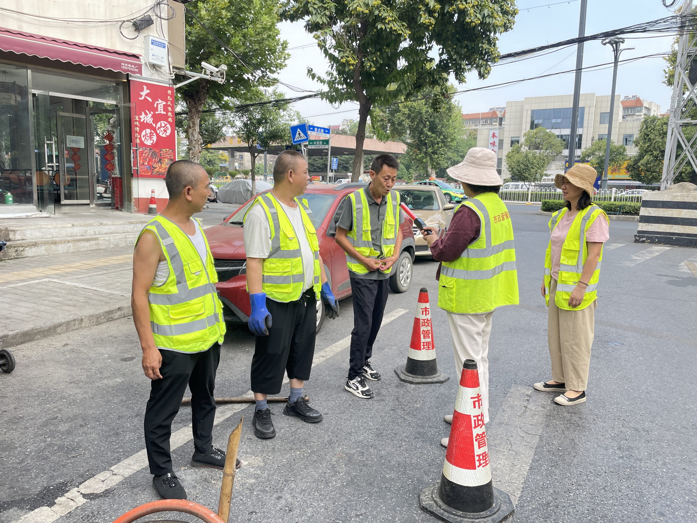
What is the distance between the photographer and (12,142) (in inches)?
429

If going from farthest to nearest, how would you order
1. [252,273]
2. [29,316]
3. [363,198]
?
[29,316] > [363,198] > [252,273]

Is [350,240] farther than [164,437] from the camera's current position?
Yes

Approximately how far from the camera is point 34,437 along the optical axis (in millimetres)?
3166

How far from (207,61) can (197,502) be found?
18.8 metres

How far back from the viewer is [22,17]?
10586 mm

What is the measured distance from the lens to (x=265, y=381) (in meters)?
3.27

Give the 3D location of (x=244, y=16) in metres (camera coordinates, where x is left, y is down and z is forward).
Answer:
(3.71, -8.79, 17.56)

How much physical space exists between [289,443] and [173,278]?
55.6 inches

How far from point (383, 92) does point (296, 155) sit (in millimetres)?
10135

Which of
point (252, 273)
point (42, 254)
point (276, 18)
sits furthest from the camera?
point (276, 18)

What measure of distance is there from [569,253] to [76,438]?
3692 millimetres

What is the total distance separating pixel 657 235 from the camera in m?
13.6

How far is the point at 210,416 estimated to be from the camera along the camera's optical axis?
111 inches

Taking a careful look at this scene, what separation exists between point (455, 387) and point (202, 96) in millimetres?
17542

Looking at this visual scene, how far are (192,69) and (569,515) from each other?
1991cm

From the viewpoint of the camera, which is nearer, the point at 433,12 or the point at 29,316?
the point at 29,316

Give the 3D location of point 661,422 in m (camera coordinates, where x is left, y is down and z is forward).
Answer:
(-2.26, 1.16, 3.54)

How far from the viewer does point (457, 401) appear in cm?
254

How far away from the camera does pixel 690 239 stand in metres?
13.0

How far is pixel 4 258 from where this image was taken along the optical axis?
8242 mm

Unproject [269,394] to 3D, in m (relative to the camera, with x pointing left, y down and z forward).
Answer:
(0.53, 0.90, 3.32)

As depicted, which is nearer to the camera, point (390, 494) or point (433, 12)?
point (390, 494)
